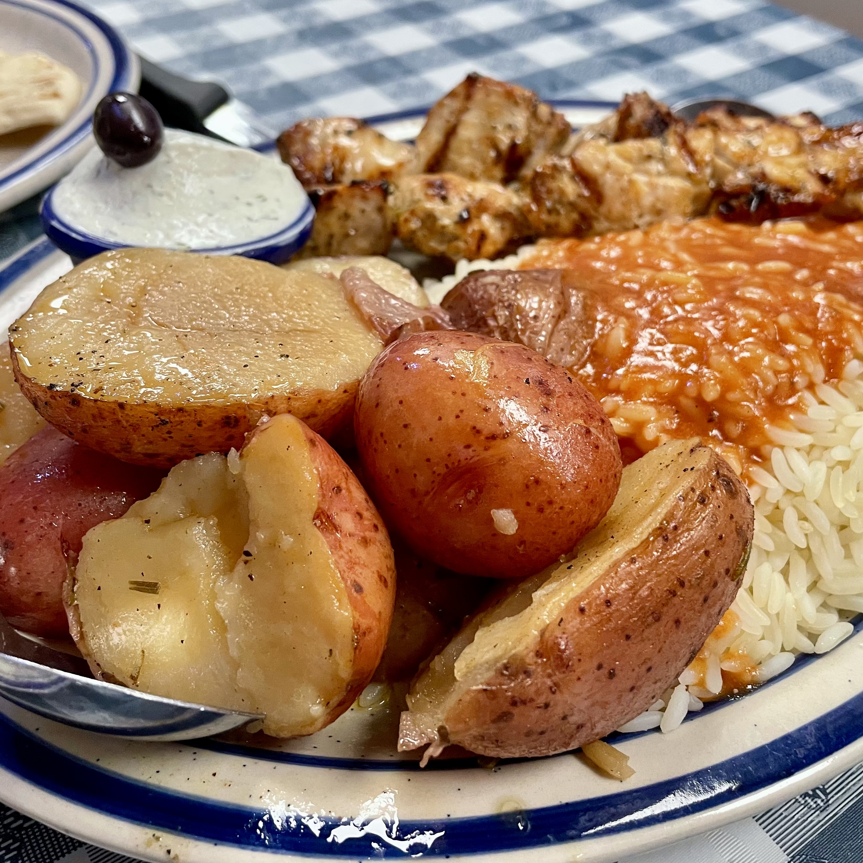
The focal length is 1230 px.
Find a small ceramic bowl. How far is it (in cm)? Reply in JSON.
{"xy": [246, 249], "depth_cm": 32.1}
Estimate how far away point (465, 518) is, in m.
0.230
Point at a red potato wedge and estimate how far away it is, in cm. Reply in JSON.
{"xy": [595, 618], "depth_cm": 21.9}
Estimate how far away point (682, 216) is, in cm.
35.7
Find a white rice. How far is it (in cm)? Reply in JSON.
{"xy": [857, 489], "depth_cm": 29.1}
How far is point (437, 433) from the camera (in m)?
0.230
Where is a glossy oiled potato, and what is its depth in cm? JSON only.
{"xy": [188, 352], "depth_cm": 24.1}
